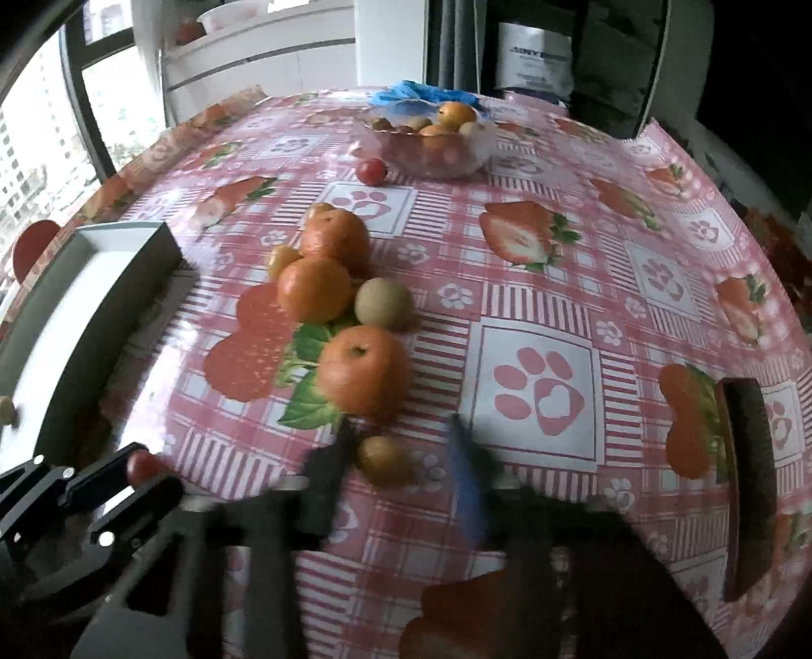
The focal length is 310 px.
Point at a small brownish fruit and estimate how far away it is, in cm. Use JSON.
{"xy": [385, 462], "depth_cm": 10.4}
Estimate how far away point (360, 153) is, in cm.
26.7
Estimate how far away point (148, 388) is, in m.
0.136
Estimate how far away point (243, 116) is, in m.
0.403
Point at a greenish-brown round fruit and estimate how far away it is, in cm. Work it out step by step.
Pixel: (383, 303)
Opposite edges: (355, 296), (416, 311)
Size in the image = sqrt((416 - 355)^2 + (311 - 296)^2) = 63 px
Real size: about 2.9 cm
Depth = focal length * real size / size in the image = 310 * 2.9 / 63 = 14.3 cm
